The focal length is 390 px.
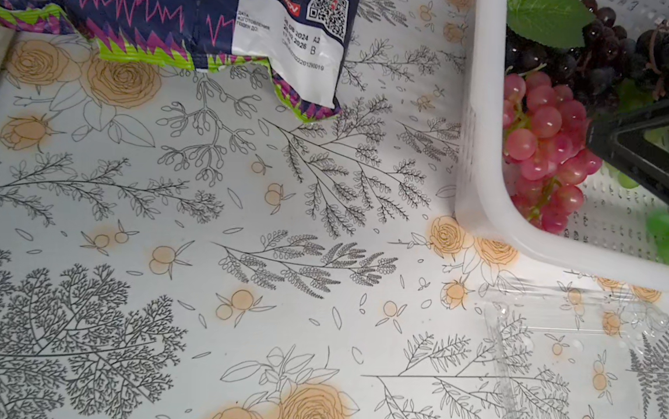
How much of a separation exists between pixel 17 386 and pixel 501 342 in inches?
10.62

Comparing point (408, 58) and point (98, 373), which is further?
point (408, 58)

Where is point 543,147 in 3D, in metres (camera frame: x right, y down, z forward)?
(0.139, -0.038, 0.243)

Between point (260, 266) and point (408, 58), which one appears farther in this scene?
point (408, 58)

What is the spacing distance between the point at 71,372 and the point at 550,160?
29.3cm

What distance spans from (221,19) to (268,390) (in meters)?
0.19

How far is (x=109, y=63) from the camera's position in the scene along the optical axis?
26.0cm

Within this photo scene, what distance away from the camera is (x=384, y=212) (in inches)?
10.53

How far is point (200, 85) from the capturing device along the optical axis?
266mm

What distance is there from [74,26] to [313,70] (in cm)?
12.5

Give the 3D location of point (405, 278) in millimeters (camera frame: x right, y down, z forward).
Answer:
(49, 44, 258)

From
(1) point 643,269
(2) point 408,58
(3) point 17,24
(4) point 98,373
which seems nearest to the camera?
(1) point 643,269

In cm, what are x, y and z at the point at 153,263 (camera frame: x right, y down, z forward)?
(-9.7, 2.9, 23.6)

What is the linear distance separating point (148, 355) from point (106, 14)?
168 mm

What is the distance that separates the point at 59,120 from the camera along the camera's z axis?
0.811 ft

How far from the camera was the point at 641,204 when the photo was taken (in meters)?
0.31

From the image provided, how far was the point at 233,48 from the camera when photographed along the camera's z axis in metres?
0.23

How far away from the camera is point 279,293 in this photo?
243 mm

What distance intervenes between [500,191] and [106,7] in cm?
22.0

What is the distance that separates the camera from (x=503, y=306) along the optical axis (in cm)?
26.5

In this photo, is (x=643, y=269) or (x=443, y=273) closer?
(x=643, y=269)

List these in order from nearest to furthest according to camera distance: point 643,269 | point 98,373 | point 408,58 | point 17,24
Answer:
point 643,269, point 98,373, point 17,24, point 408,58

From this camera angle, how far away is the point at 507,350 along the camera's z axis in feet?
0.84
